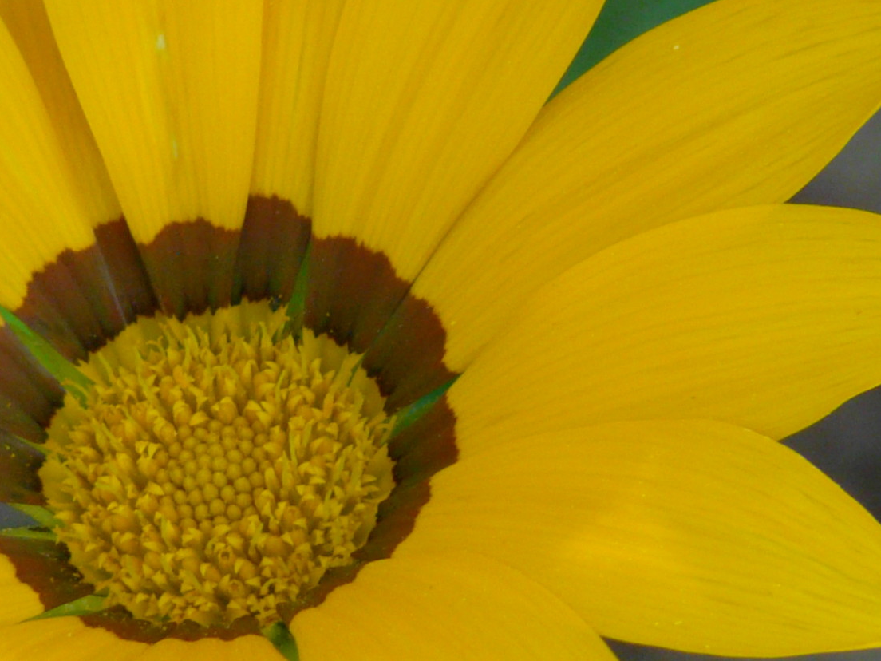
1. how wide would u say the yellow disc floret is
15 mm
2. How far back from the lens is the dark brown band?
141 mm
